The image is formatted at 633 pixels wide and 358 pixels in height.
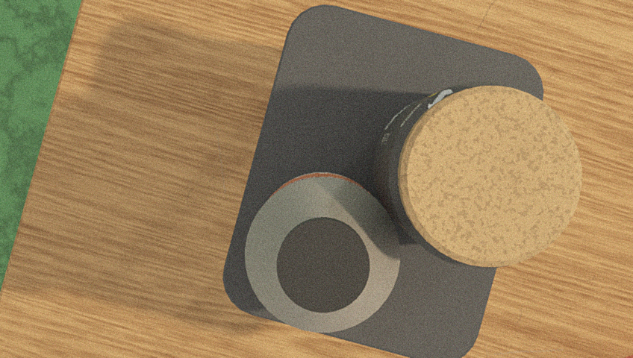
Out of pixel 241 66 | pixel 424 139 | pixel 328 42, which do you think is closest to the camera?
pixel 424 139

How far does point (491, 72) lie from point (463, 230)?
149mm

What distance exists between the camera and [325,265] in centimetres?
38.4

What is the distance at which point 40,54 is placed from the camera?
1487mm

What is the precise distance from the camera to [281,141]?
506 mm

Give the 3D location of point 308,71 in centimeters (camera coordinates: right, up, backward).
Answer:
(-0.3, 4.5, -50.5)

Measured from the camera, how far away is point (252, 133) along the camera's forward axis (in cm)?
72.5

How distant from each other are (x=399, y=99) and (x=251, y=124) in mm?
231

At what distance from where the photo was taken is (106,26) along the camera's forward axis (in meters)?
0.723

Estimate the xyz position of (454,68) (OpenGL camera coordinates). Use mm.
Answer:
(58, 47, -505)

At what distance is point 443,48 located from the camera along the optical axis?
505mm

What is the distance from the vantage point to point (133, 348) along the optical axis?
0.729 metres

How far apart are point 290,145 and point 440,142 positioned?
14.3 centimetres

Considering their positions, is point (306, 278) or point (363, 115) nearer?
point (306, 278)

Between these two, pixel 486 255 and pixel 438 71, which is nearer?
pixel 486 255

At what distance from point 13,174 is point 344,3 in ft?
2.852

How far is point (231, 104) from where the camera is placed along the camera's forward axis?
0.724 m
